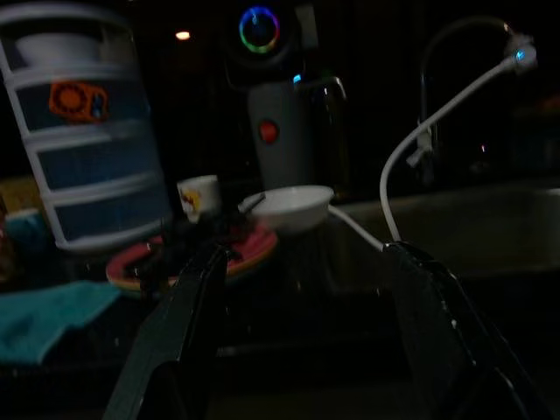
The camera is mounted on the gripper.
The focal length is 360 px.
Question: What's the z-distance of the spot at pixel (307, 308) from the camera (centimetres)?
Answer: Depth: 36 centimetres.

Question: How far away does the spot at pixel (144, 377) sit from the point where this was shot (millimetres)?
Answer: 63 millimetres.

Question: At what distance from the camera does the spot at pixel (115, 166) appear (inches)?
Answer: Approximately 27 inches.

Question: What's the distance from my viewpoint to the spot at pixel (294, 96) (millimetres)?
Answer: The depth is 703 millimetres.

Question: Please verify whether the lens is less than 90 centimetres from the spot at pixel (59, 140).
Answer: Yes.

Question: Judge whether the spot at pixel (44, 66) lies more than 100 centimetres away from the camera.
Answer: No.

